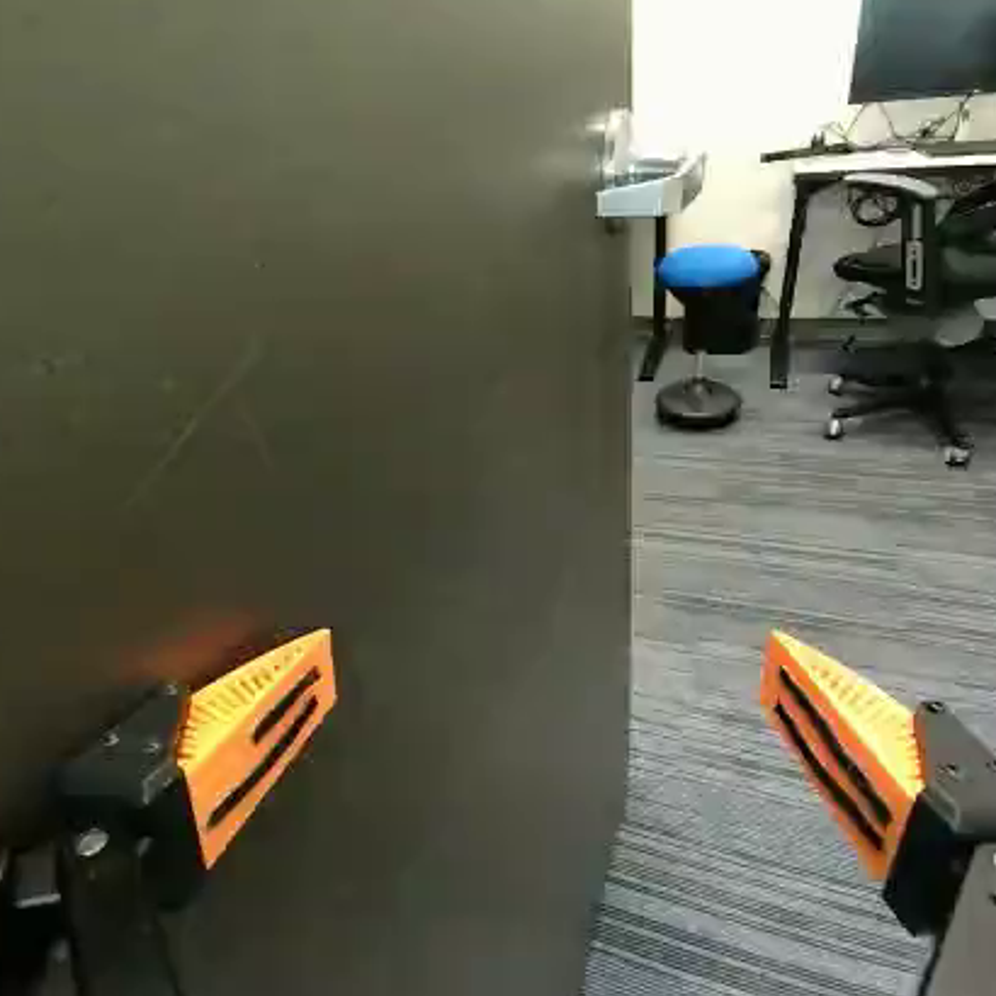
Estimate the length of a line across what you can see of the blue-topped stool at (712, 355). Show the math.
True size ≈ 61.1 cm
Edge pixels: (712, 246), (712, 428)
Apparent size = 428 − 246 = 182 px
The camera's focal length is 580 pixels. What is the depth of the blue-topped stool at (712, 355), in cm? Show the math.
Distance from the camera = focal length × true size ÷ apparent size = 580 × 61.1 ÷ 182 = 194.7 cm
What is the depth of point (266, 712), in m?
0.152
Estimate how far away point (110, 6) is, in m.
0.122
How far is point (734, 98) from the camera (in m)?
2.366
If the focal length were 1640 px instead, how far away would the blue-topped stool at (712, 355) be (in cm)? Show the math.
Distance from the camera = focal length × true size ÷ apparent size = 1640 × 61.1 ÷ 182 = 550.6 cm
